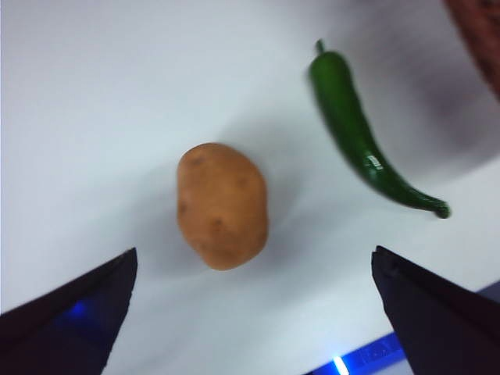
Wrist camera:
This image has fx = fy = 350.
Question: would 5 cm of forward travel leave the gripper short of the potato
Yes or no?
Answer: Yes

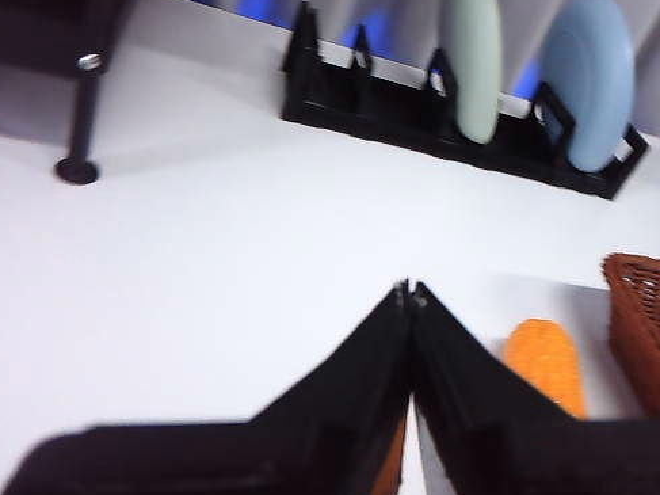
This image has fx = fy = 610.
Question: would 10 cm of forward travel leave the gripper short of the corn @ (548,362)
Yes or no?
Answer: Yes

